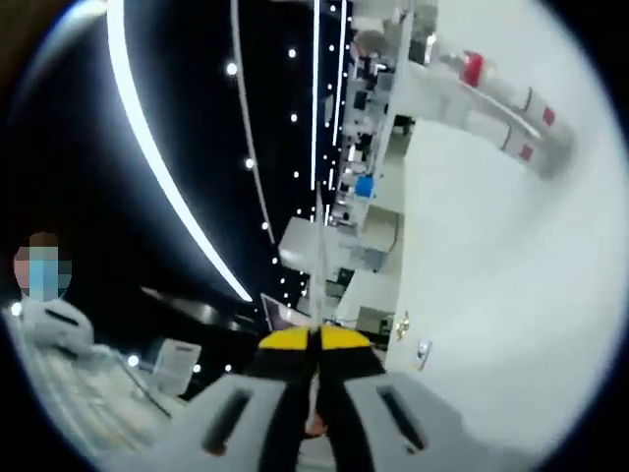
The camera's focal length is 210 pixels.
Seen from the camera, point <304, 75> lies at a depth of 3.54m.
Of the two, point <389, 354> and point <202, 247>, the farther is point <202, 247>.
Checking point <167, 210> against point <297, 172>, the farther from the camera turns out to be point <297, 172>.
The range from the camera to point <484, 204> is 0.24m.
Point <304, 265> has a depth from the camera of 5.03m.
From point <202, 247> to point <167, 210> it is 0.66m.
